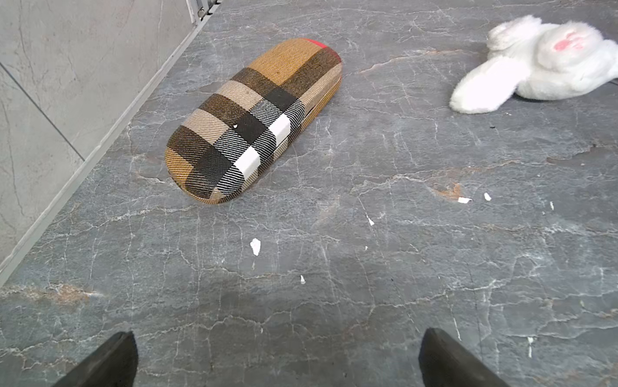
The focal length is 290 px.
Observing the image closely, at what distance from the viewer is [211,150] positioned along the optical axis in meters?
0.175

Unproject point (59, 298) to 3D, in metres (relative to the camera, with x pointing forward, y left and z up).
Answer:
(0.160, 0.148, -0.058)

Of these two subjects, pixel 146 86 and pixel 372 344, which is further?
pixel 146 86

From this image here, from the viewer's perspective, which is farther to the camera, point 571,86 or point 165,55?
point 165,55

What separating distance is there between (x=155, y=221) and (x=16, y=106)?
164 millimetres

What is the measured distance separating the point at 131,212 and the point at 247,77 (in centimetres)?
12.1

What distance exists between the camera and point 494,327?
0.152 metres

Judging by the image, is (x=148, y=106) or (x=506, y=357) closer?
(x=506, y=357)

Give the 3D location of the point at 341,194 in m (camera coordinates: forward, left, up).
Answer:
(0.196, -0.020, 0.000)

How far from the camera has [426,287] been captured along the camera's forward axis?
0.162 m

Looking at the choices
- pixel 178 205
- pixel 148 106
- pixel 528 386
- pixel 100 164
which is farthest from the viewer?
pixel 148 106

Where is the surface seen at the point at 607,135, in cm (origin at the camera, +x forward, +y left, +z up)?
(21.8, -19.7, 3.7)

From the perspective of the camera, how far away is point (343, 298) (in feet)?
0.522

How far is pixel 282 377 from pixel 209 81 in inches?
9.49

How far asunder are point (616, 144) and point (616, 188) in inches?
1.47

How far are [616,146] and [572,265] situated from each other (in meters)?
0.099

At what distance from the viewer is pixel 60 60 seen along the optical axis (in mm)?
244

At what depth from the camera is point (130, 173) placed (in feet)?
0.694

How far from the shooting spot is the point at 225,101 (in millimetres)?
193

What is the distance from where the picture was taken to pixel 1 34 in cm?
19.8

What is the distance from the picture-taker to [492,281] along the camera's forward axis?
164 millimetres

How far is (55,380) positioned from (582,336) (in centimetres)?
25.4

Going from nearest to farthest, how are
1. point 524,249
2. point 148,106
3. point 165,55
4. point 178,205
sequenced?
point 524,249, point 178,205, point 148,106, point 165,55
